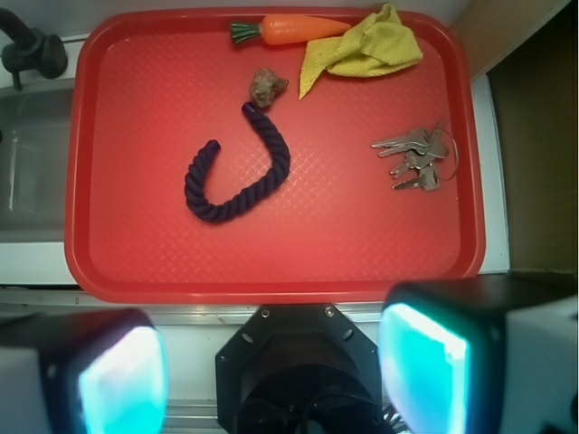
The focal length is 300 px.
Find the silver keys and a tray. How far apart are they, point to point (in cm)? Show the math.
Silver keys: pixel (415, 159), depth ≈ 30.3 cm
Tray: pixel (270, 263), depth ≈ 29.6 cm
Difference across the image ≈ 18.3 cm
Depth difference = 30.3 − 29.6 = 0.7 cm
Total distance = √(difference across the image² + depth difference²) = √(18.3² + 0.7²) = 18.3 cm
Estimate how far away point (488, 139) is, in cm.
31.4
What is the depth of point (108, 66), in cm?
30.5
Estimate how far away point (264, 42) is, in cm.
31.2
